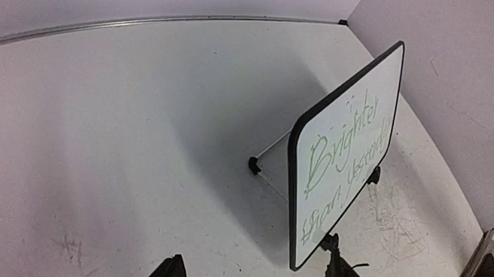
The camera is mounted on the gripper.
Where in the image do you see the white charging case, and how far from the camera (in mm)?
I don't see the white charging case anywhere in the frame.
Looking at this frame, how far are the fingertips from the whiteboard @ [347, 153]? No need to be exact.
Approximately 231 millimetres.
